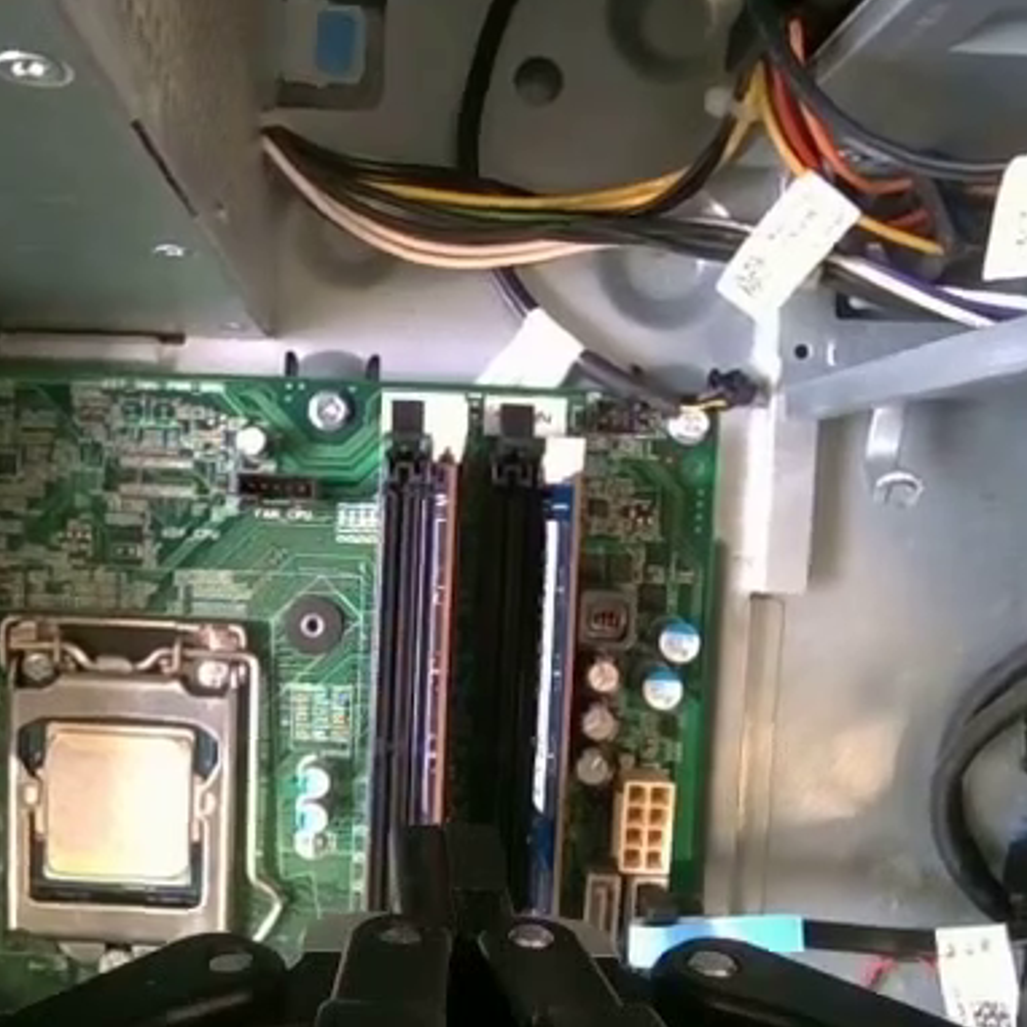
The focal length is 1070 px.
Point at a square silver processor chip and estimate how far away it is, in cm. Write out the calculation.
Location: (119, 781)
Edge pixels: (113, 882), (118, 723)
Span in pixels = √((118 − 113)² + (882 − 723)²) = 159 px
Physical span ≈ 3.3 cm
Depth = focal length × physical span / span in pixels = 1070 × 3.3 / 159 = 22.2 cm
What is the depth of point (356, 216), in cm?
20.2
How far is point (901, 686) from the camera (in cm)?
23.3
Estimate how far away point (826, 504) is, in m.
0.230
